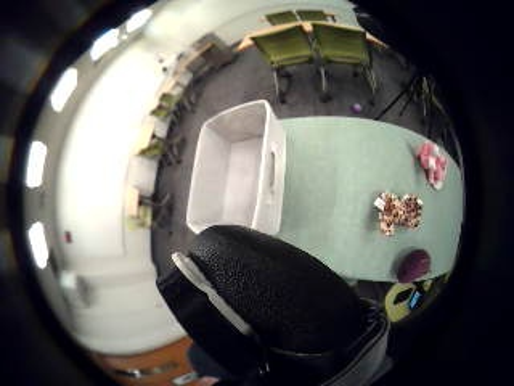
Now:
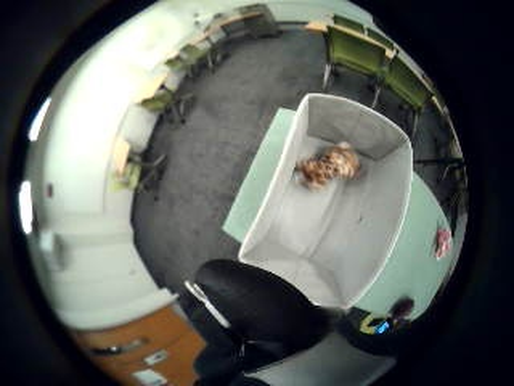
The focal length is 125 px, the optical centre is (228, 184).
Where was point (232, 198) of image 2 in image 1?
hidden
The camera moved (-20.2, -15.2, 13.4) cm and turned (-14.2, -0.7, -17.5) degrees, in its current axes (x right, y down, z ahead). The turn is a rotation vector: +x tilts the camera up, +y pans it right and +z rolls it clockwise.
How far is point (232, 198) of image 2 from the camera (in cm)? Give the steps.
In image 1: hidden, so can't triangulate
Estimated depth ≈ 128.1 cm
